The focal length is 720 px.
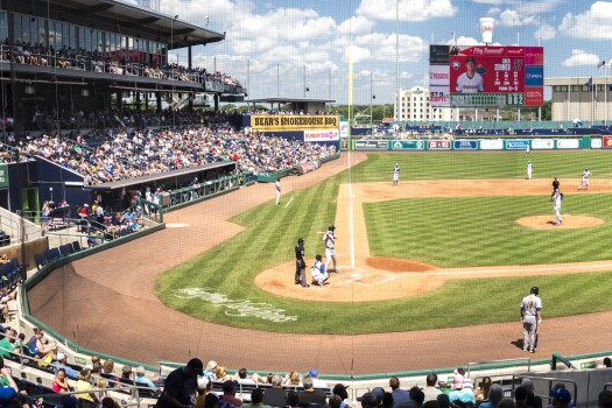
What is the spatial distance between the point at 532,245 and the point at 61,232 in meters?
15.5

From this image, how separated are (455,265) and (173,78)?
73.7 ft

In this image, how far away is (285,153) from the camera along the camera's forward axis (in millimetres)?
49635

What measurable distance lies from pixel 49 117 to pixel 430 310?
962 centimetres

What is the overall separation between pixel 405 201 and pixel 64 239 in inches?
673

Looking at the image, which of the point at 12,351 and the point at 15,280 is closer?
the point at 12,351

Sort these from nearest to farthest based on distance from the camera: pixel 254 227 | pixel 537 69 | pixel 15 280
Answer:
pixel 15 280 < pixel 254 227 < pixel 537 69

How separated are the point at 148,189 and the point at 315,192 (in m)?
10.1

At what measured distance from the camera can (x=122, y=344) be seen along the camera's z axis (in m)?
14.7

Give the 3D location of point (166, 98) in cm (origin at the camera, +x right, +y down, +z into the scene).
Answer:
(-825, -622, 4202)

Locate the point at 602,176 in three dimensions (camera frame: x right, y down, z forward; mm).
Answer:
(18355, -1706, 44606)

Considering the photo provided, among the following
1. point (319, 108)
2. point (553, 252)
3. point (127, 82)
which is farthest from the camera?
point (319, 108)

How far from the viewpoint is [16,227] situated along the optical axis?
69.1 ft

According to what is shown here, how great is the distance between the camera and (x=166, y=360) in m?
13.9

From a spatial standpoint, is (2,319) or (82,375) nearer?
(82,375)

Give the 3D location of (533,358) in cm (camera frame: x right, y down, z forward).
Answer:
(428, 290, 1361)

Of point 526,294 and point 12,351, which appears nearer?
point 12,351

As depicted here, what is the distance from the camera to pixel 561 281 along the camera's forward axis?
1898 centimetres

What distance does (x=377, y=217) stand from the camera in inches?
1175

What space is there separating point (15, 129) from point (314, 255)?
1421cm

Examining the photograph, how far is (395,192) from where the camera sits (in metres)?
37.6

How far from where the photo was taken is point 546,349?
14138mm

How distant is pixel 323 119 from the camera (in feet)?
187
